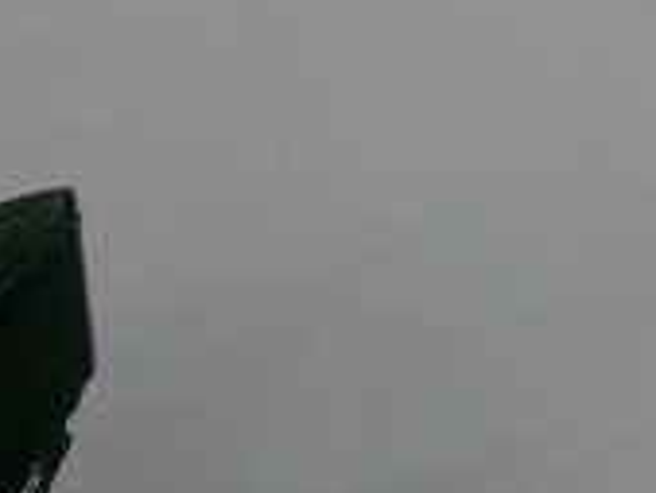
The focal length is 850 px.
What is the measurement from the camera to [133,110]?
277 mm

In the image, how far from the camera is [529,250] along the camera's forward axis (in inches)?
9.57

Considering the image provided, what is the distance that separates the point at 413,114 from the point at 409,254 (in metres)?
0.07

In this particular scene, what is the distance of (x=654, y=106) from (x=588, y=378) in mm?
134

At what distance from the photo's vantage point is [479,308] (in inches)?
8.89

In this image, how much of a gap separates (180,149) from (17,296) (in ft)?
0.63

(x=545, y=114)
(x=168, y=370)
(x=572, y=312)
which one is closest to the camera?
(x=168, y=370)

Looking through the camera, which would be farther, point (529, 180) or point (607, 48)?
point (607, 48)

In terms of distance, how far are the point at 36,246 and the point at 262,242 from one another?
157 millimetres

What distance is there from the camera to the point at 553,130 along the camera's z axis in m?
0.29

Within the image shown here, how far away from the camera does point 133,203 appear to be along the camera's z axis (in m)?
0.25

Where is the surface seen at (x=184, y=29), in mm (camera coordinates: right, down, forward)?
(-54, -82, 315)

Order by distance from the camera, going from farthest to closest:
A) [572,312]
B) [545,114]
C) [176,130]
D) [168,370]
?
[545,114] → [176,130] → [572,312] → [168,370]

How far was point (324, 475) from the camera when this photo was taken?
0.19 m

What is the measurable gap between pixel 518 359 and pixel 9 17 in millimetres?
223

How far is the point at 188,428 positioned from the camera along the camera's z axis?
196mm

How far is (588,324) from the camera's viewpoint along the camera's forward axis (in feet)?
0.74

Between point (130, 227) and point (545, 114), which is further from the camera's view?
point (545, 114)

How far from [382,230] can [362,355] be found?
0.04m

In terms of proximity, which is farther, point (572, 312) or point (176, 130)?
point (176, 130)

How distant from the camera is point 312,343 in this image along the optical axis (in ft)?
0.70

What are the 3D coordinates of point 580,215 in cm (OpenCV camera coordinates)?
(7.8, -1.0, 25.6)

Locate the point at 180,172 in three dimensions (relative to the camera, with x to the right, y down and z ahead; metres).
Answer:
(-0.044, -0.023, 0.257)
